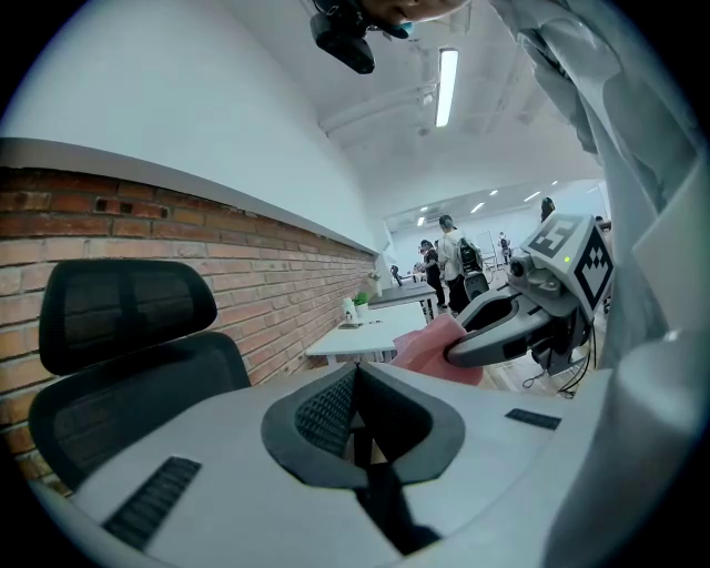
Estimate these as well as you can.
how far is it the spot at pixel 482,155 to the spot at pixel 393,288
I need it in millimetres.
3640 millimetres.
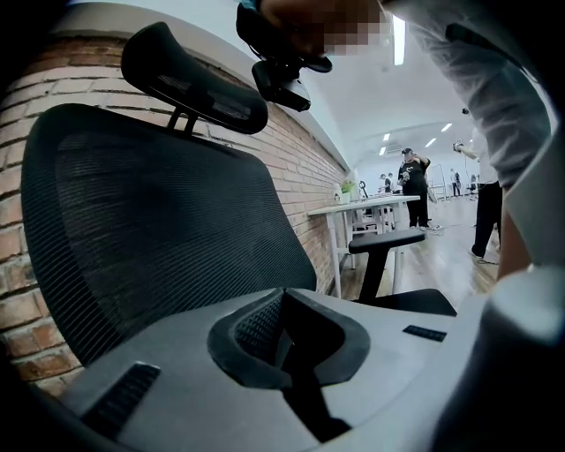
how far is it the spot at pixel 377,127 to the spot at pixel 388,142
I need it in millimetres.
554 millimetres.
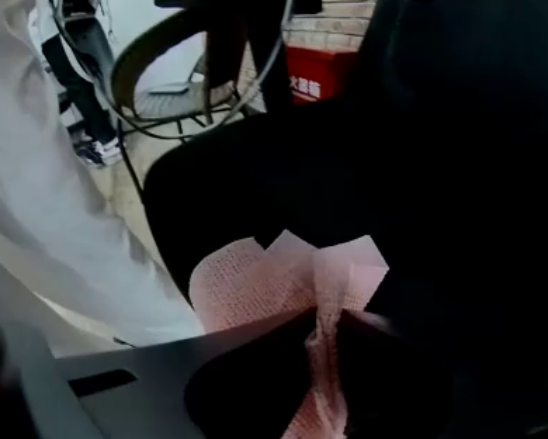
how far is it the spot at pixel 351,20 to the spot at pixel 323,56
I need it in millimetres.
280 millimetres.
